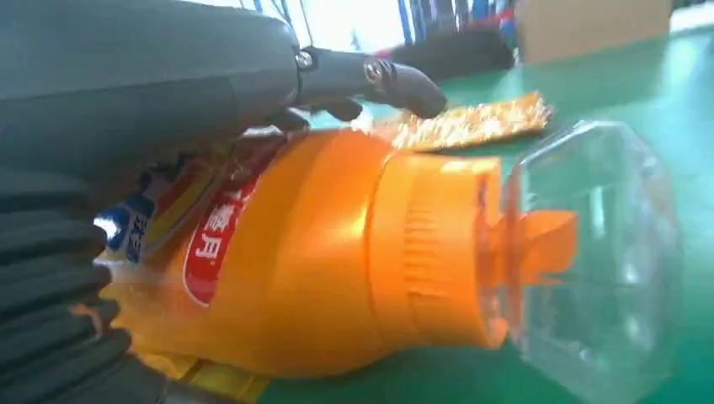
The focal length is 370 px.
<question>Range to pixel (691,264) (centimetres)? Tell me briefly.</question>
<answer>Looking through the camera, pixel (691,264) is about 12.6 cm away.</answer>
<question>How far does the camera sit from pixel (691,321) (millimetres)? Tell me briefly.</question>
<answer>The range from the camera to pixel (691,321) is 105 mm.</answer>
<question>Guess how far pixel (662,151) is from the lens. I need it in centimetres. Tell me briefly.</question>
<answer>The estimated depth of pixel (662,151) from the camera is 21.0 cm.</answer>
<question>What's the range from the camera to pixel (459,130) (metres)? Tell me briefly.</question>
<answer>Pixel (459,130) is at a depth of 0.357 m.</answer>
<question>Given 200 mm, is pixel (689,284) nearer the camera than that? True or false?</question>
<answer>True</answer>
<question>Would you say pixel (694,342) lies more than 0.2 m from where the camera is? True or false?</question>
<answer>False</answer>
